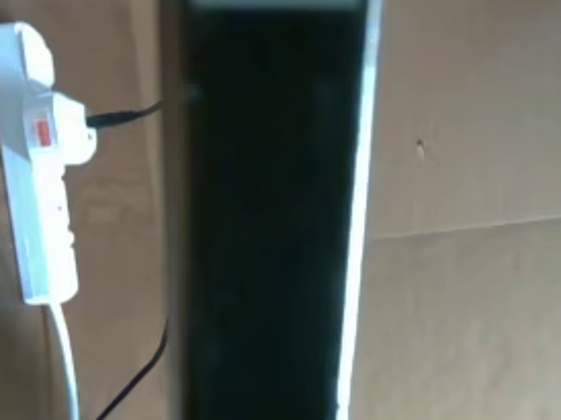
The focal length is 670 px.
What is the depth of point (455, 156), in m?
0.89
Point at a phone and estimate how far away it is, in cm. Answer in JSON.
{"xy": [265, 271], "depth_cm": 4.8}
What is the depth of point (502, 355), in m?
0.92
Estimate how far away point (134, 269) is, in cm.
82.7
